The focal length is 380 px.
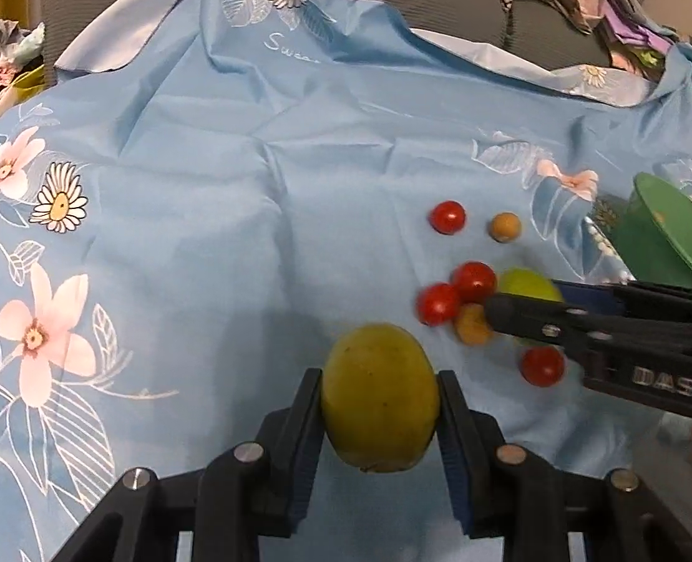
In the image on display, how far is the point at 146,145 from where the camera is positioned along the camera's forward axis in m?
0.272

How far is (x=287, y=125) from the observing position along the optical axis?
0.308m

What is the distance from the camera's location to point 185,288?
0.712 ft

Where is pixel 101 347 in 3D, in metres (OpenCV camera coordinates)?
(-0.140, 0.037, 0.183)

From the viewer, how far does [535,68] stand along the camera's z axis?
0.525 m

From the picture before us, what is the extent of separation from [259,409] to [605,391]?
0.512ft

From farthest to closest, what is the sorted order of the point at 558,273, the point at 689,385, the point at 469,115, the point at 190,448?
the point at 469,115
the point at 558,273
the point at 190,448
the point at 689,385

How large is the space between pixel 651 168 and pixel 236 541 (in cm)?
85.9

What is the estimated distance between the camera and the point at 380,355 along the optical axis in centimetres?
10.0

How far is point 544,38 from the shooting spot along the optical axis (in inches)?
21.09

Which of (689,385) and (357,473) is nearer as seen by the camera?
(689,385)

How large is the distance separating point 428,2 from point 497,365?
55.8cm

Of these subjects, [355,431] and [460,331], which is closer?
[355,431]

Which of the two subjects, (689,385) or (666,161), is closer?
(689,385)

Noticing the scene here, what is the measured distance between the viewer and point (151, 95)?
33.9cm

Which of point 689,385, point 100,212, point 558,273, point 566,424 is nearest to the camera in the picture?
point 689,385

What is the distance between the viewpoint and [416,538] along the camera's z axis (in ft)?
0.487

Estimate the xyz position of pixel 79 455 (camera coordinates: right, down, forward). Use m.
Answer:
(-0.138, 0.087, 0.144)

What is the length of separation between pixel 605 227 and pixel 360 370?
1.299ft

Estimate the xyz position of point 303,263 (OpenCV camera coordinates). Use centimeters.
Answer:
(-2.8, -1.1, 25.0)

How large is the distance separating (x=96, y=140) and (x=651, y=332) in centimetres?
39.5

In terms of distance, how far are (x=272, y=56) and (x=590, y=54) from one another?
2.037 ft

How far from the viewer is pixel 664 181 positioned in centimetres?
32.7
